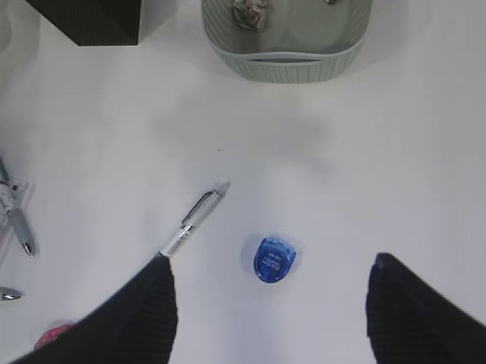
| sideways move to the blue sharpener located at (275, 260) | 1.1 centimeters right |
| the blue sharpener located at (275, 260) along-axis offset from fingertips | 23.2 centimeters |
